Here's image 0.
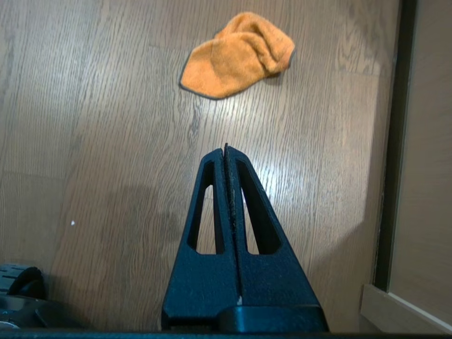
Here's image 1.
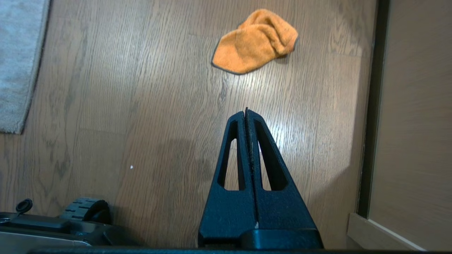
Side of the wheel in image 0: left.
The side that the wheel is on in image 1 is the left.
